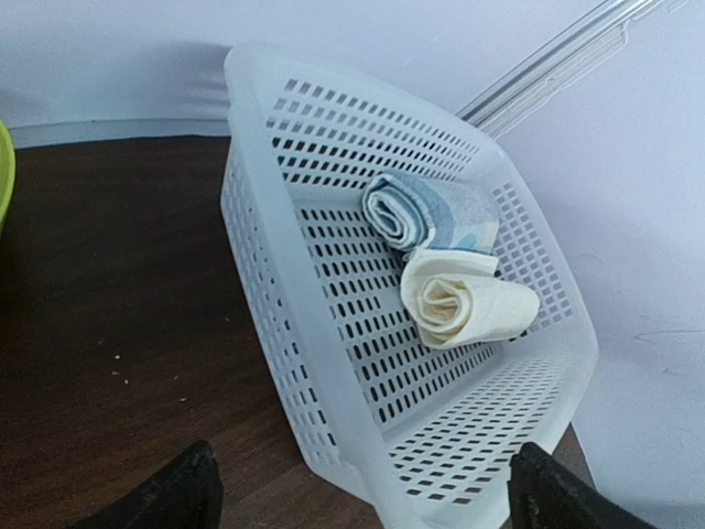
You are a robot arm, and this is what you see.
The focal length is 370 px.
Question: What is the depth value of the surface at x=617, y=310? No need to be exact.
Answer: 447 millimetres

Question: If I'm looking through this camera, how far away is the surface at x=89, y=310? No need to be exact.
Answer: 154 millimetres

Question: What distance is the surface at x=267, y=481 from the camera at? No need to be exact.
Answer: 177 millimetres

